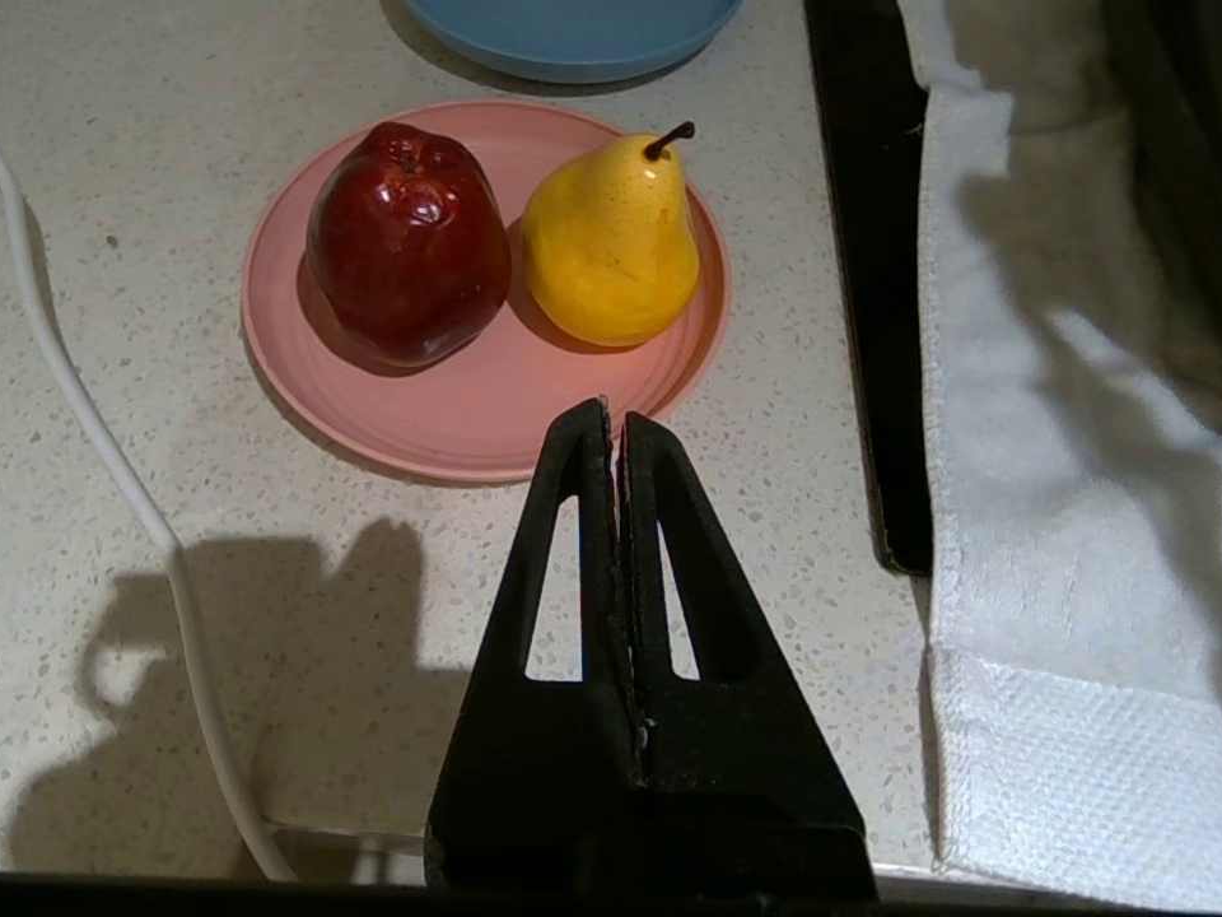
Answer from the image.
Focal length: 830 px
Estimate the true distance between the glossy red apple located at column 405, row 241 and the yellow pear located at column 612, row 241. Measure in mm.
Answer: 73 mm
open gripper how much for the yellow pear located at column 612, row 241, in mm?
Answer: 64 mm
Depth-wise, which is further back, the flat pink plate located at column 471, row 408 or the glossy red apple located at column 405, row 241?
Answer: the flat pink plate
